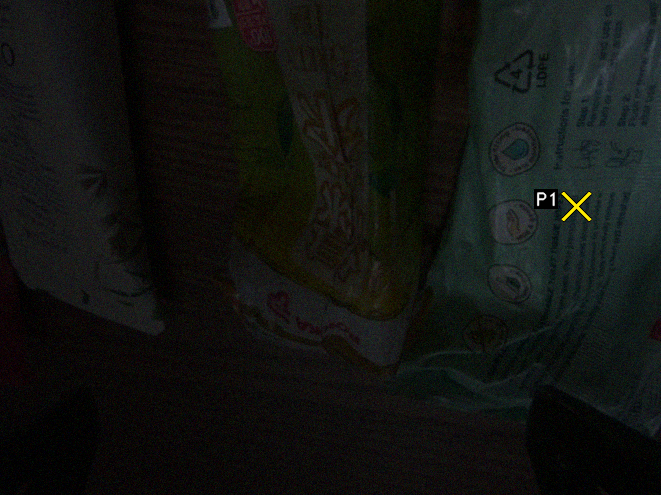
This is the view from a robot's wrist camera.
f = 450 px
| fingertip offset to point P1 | 64 mm right, 35 mm up, 29 mm forward |
